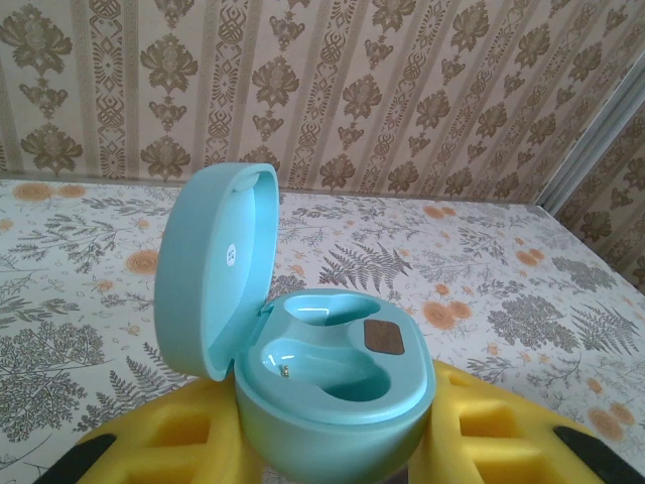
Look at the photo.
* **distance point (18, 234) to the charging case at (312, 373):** 48 centimeters
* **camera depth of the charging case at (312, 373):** 8 centimeters
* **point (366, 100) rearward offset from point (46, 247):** 20 centimeters
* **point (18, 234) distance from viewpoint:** 43 centimeters
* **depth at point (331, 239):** 58 centimeters
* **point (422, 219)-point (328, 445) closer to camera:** point (328, 445)
